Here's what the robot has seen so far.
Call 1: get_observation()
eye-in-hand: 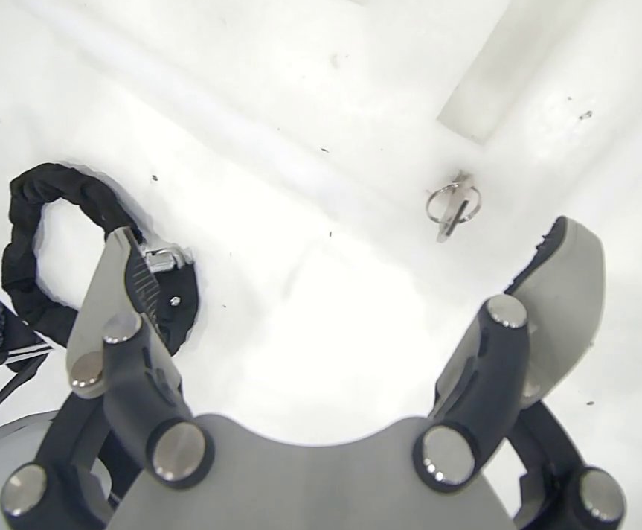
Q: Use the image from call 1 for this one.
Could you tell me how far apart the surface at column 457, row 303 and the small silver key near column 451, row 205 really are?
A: approx. 0.081 m
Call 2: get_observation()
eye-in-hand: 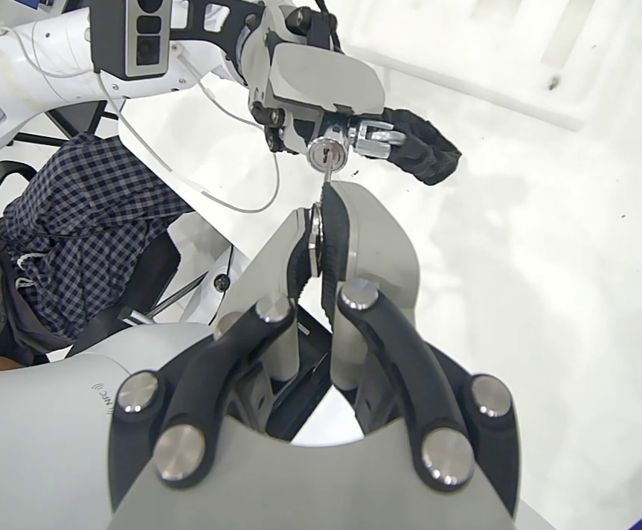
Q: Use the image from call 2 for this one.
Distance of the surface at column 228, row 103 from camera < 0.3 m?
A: no
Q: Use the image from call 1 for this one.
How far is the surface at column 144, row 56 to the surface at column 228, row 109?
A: approx. 0.056 m
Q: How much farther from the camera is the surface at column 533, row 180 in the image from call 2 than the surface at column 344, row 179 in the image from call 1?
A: 0.247 m
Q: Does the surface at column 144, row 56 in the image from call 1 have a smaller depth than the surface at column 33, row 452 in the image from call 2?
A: yes
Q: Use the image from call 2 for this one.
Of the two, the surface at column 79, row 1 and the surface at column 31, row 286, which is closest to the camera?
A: the surface at column 31, row 286
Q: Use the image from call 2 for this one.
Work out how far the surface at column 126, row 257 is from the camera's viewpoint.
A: approx. 0.849 m
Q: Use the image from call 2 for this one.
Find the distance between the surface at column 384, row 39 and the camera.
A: approx. 0.416 m
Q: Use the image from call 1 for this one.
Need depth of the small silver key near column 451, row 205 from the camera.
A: approx. 0.147 m
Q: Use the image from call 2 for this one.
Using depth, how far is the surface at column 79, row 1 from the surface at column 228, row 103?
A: approx. 0.935 m
